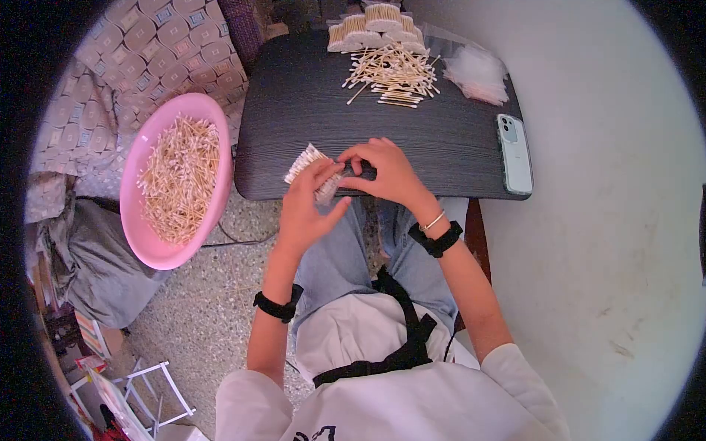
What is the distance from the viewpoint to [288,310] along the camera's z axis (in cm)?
32.4

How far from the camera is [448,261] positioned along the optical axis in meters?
0.313

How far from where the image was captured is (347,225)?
1.378 ft

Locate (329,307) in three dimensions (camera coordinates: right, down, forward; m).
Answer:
(-0.045, 0.162, 0.403)

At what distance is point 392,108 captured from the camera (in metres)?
0.361

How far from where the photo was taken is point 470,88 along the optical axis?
35.6 centimetres

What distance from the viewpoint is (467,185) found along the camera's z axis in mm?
351

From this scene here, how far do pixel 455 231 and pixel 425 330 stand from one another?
0.618ft

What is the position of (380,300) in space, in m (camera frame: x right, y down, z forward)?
(0.050, 0.147, 0.400)

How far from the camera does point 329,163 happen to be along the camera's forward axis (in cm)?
32.5

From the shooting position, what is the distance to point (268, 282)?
30.8 centimetres

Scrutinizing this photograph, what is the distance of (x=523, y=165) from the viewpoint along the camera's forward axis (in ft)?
1.149

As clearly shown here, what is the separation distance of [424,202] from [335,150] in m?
0.160

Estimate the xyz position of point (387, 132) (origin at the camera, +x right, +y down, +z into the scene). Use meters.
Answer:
(0.055, -0.147, 0.358)

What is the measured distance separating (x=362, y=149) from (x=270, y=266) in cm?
21.2

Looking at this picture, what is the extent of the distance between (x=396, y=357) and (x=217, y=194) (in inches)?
15.43

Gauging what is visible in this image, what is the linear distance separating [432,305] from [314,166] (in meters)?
0.331
